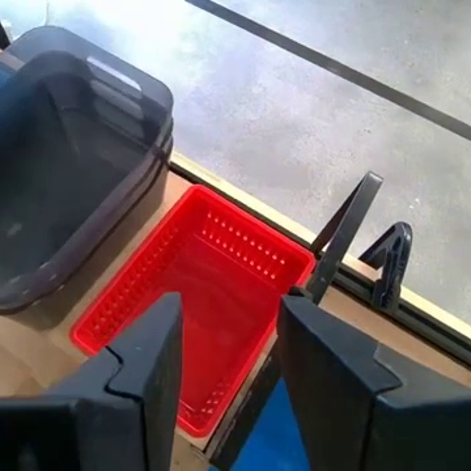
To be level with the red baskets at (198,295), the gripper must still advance 9.4 in.
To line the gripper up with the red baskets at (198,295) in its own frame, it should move 0.2 in to the left and 4.9 in down.
